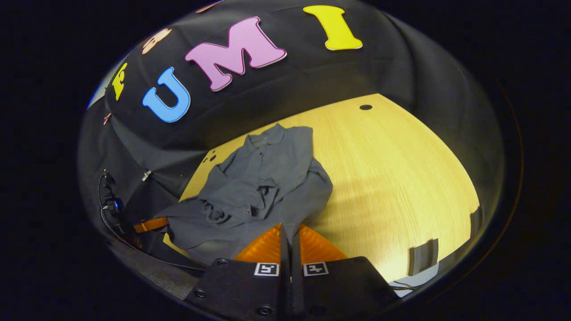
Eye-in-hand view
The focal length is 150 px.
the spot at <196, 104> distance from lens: 539 mm
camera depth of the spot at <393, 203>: 207 mm
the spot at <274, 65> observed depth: 428 mm
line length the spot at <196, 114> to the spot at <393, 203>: 859 mm
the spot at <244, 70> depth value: 434 mm
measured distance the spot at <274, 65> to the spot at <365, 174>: 529 mm
